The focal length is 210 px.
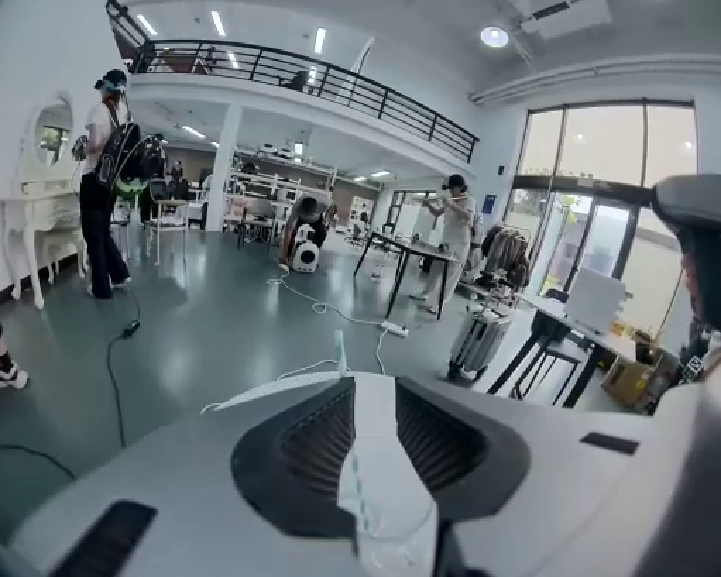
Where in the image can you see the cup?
(385, 502)

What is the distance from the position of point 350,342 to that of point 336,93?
4624 mm

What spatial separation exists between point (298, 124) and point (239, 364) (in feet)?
15.17

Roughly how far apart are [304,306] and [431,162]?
4.41 m

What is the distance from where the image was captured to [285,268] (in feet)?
9.04

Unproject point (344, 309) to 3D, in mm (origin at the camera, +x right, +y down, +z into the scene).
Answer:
(-157, 214, 2139)

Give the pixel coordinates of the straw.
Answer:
(339,343)

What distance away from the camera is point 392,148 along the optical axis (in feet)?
12.96

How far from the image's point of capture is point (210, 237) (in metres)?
3.39

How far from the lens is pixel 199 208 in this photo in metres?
3.84

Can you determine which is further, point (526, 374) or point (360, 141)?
point (360, 141)

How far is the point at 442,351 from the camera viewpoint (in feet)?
5.81

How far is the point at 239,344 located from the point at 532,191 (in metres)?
5.47

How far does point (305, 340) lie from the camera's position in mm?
1513

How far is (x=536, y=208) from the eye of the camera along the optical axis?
3.37 metres

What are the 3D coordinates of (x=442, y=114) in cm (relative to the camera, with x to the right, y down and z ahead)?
(199.8, -434.7, 411.1)

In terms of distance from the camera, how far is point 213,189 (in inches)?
132.57

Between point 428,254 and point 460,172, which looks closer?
point 428,254

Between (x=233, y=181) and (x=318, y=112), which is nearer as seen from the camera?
(x=318, y=112)
